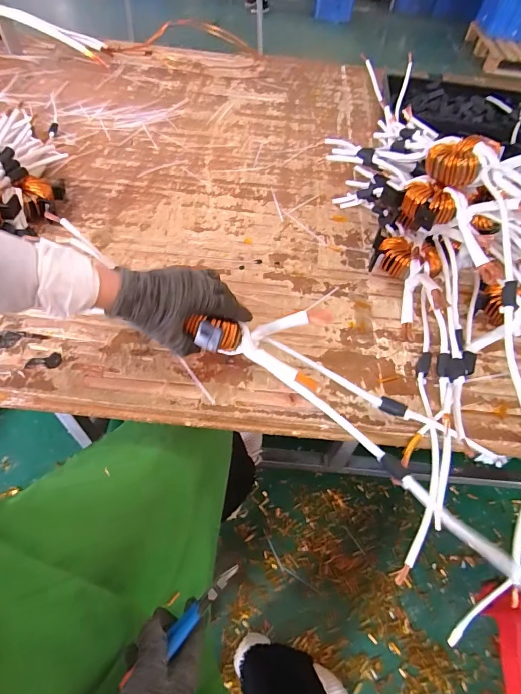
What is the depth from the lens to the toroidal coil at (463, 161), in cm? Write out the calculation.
Edge pixels: (426, 155), (499, 155)
Real span across the view ≈ 10.4 cm
Span in pixels = 499 - 426 = 73 px
Focal length ≈ 380 px
Distance = focal length * real span / span in pixels = 380 * 10.4 / 73 = 54.1 cm
